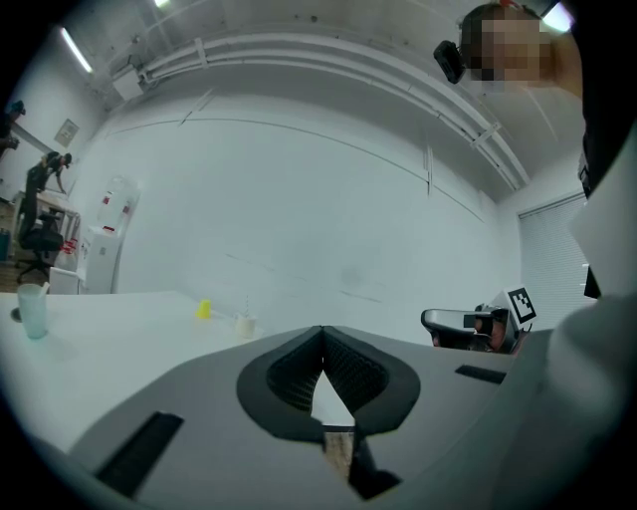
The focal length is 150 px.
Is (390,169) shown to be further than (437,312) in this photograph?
Yes

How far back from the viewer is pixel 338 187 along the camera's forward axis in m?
0.970

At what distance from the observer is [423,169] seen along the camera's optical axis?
110.0cm

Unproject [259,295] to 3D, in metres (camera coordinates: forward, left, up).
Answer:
(0.819, 0.345, -0.236)

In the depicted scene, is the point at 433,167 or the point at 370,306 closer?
the point at 370,306

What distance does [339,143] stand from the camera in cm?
103.1

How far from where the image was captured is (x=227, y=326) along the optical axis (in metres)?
0.592

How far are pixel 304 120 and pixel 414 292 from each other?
5.318 feet

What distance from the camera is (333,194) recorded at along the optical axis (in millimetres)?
959

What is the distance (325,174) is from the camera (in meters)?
0.974

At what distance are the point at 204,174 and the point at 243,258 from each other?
2.415 ft

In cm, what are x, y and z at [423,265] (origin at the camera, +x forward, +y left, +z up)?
(96.6, -76.3, -7.9)

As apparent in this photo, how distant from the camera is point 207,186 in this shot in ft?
2.857

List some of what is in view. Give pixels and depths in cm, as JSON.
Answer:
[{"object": "cup", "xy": [245, 323], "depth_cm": 56.3}]

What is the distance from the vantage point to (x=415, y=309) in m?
0.915

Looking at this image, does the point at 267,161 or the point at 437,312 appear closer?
the point at 437,312

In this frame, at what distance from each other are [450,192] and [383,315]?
4.325ft

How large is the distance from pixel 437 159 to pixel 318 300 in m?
1.785
